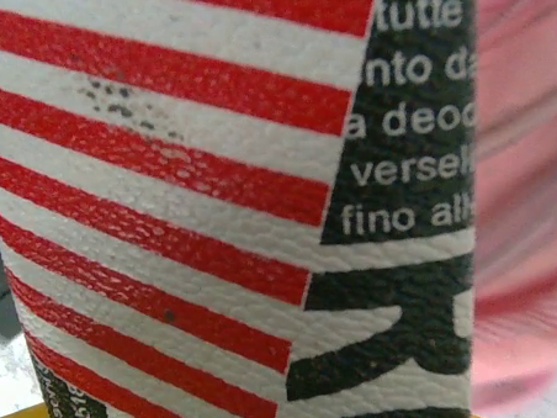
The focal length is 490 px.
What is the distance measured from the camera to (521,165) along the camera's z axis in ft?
0.678

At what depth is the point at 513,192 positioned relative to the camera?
21.4 cm

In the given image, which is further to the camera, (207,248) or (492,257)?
(492,257)

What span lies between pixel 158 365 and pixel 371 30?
0.046m

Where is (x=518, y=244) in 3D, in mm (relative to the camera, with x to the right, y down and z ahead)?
(105, 16, 215)

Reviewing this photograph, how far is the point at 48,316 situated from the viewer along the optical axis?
0.212ft

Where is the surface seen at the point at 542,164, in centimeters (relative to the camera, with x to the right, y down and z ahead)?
(10.9, -1.8, 20.5)

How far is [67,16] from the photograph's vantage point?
5.4 centimetres

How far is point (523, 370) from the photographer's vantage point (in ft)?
0.693

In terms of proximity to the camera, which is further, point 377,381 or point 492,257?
point 492,257

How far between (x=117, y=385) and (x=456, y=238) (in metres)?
0.047

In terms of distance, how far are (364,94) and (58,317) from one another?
49mm

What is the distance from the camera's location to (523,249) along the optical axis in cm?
21.4

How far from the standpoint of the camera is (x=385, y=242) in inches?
2.06

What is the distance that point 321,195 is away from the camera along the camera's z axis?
5.2 cm

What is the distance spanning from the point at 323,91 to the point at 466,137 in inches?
0.62

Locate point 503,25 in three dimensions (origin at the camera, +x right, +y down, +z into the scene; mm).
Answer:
(82, -67, 184)

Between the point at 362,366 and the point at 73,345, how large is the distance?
3.9cm

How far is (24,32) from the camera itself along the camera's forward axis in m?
0.056

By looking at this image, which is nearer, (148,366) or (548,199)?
(148,366)

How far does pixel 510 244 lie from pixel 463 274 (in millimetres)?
182
